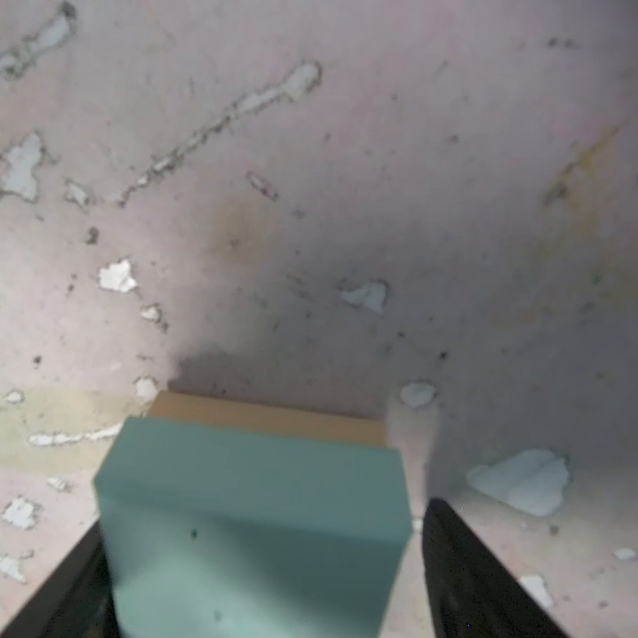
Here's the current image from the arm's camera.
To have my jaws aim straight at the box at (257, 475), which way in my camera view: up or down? up
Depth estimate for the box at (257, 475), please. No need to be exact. 8 cm
